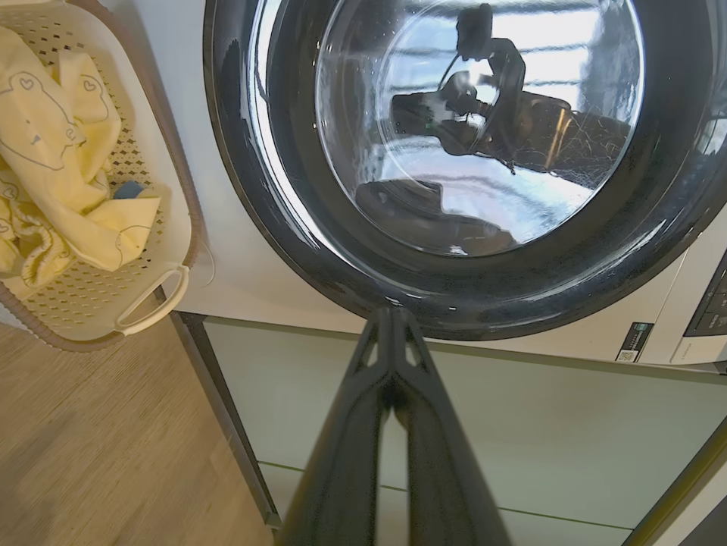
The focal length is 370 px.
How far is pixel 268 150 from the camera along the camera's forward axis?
0.41 metres

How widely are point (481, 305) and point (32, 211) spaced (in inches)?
19.11

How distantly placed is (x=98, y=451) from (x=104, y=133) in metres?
0.46

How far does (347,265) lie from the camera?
454 millimetres

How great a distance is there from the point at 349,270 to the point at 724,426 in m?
0.60

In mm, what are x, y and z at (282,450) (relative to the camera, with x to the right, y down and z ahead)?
(-169, 378, 781)

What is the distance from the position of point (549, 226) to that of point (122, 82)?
49.0 cm

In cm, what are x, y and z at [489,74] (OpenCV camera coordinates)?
(12.9, -20.2, 36.7)

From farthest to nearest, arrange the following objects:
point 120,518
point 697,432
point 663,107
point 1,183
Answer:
point 120,518 > point 697,432 > point 1,183 > point 663,107

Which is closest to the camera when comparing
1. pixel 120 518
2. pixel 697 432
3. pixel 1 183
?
pixel 1 183

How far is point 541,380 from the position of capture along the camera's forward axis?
20.25 inches

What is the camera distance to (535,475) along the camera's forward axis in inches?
24.65

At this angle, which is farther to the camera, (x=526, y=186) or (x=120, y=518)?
(x=120, y=518)

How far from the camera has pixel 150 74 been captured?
0.44 meters

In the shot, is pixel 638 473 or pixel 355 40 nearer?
pixel 355 40

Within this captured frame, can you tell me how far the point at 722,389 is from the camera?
44.2cm

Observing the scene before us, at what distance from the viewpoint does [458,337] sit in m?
0.44

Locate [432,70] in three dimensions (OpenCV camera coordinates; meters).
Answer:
(0.072, -0.210, 0.382)

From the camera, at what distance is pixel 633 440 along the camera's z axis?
0.53 meters

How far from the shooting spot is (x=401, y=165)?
0.43 m

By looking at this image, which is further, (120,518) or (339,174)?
(120,518)

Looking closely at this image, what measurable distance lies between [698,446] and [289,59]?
774mm

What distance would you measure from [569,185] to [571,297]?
0.12 metres
